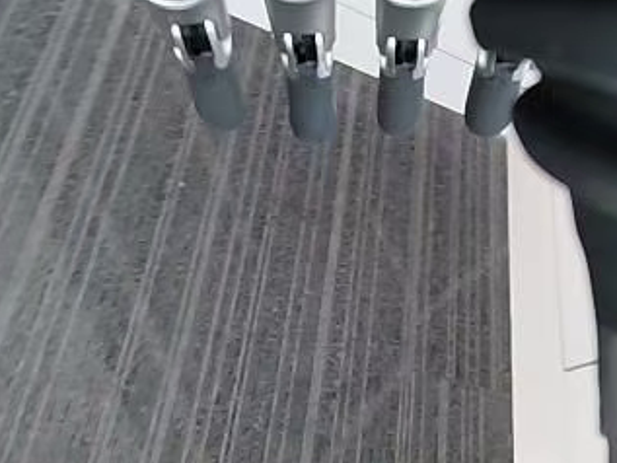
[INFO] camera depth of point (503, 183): 34.7 inches.
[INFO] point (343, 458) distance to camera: 24.7 inches.
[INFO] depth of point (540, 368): 27.3 inches.
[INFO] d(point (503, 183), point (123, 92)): 21.0 inches.
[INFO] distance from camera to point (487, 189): 34.1 inches.
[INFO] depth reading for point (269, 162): 30.1 inches.
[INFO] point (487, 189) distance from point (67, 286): 22.3 inches.
